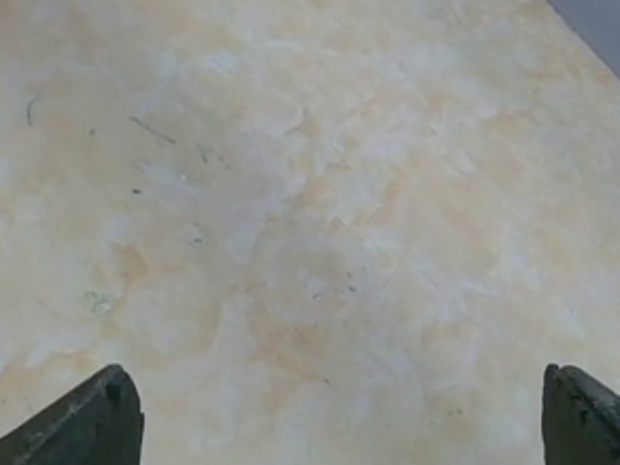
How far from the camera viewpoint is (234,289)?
1.331 feet

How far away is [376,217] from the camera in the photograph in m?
0.472

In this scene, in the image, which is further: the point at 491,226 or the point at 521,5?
the point at 521,5

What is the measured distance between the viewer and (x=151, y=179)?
41.9 cm

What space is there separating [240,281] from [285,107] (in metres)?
0.118

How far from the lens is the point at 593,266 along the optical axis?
1.736 ft

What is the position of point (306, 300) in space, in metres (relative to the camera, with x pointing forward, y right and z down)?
(0.420, -0.001, 0.032)

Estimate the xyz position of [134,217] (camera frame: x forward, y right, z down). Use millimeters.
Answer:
(403, -76, -6)

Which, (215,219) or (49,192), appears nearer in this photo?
(49,192)

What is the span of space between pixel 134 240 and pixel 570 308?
24.4 centimetres

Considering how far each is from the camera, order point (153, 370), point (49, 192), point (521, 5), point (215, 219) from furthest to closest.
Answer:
point (521, 5)
point (215, 219)
point (49, 192)
point (153, 370)

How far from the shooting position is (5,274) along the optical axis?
0.360 m

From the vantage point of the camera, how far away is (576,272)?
1.703 feet

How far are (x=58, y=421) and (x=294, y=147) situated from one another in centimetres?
36.5

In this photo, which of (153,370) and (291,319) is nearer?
(153,370)

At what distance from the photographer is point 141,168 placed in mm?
421

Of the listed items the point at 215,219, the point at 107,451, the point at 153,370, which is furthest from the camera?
the point at 215,219

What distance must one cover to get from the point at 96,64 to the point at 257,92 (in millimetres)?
85

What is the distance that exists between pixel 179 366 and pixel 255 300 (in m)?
0.052

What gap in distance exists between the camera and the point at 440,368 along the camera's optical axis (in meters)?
0.433

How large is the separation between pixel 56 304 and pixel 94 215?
4.9 centimetres

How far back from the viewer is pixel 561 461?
0.132 metres

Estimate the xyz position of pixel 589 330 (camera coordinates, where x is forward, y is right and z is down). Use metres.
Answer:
(0.497, 0.153, 0.054)
